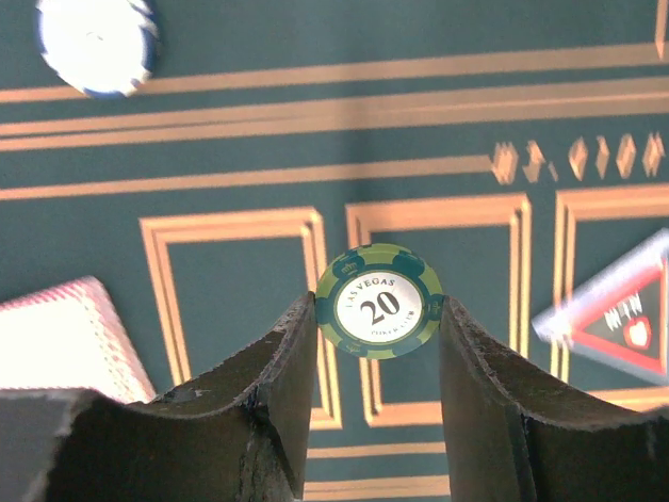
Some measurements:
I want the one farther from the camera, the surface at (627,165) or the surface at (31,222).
The surface at (31,222).
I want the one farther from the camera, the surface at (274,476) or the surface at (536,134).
The surface at (536,134).
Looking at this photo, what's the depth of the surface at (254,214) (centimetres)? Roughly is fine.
21 centimeters.
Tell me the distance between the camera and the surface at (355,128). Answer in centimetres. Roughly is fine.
19 centimeters.
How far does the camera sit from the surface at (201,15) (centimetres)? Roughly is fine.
19 centimeters.
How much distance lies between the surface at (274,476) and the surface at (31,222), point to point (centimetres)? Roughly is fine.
20 centimeters.
